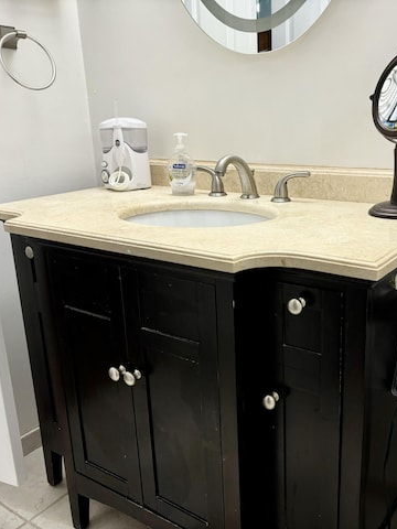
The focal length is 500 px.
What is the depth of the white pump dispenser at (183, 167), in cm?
144.7
